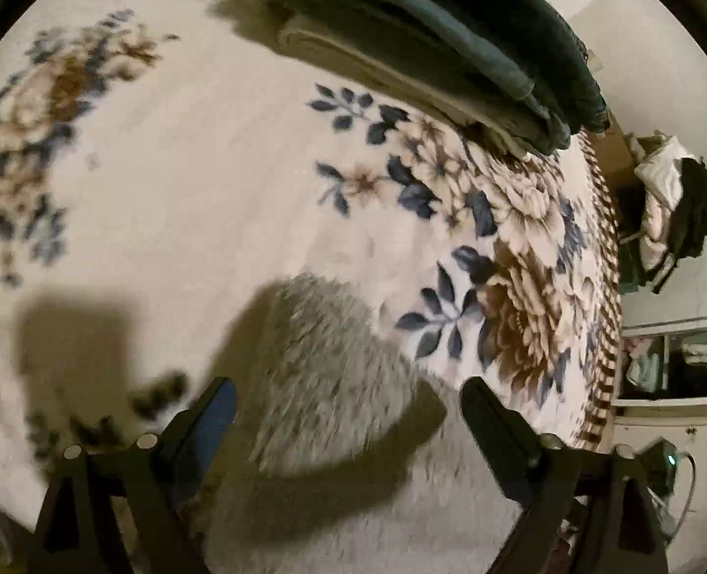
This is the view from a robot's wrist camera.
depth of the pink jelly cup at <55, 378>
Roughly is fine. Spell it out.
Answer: No pink jelly cup in view
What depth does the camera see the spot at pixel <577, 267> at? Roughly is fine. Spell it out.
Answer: Three hundred forty-three millimetres
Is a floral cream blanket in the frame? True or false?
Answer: True
